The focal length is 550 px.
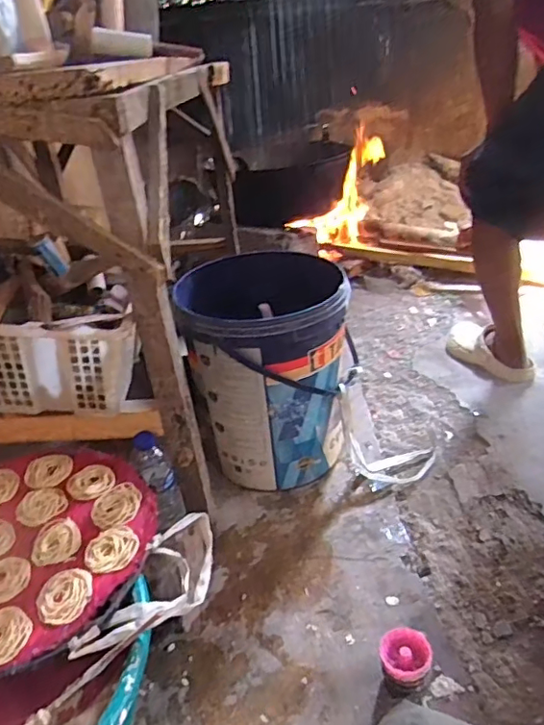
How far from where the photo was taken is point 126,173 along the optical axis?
0.678 m

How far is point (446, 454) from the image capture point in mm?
1136

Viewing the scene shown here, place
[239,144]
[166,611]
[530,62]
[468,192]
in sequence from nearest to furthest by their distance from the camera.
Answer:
1. [166,611]
2. [530,62]
3. [468,192]
4. [239,144]

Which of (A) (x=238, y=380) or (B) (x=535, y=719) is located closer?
(B) (x=535, y=719)

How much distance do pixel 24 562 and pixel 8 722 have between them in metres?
0.180

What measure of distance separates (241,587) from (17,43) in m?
0.864

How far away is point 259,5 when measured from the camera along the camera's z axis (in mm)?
2168

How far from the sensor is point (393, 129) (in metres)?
2.532

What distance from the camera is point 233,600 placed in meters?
0.871

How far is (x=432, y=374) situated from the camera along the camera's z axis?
1392mm

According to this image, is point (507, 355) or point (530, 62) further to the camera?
point (507, 355)

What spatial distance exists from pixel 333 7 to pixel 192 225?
106.7 centimetres

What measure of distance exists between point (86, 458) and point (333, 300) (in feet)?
1.564

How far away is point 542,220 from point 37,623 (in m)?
1.139

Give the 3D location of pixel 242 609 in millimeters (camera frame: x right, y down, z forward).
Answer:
(-45, 382, 858)

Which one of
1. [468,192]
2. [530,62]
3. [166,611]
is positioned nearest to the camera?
[166,611]

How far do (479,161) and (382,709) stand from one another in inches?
40.19

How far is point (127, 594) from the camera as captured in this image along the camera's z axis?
682 millimetres

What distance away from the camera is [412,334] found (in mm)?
1589

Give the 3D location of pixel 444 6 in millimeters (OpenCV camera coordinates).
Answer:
(736, -1518, 2360)

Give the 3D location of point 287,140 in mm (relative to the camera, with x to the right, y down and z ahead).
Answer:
(63, -877, 2192)

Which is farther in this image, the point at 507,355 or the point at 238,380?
the point at 507,355

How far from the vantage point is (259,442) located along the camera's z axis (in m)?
1.006
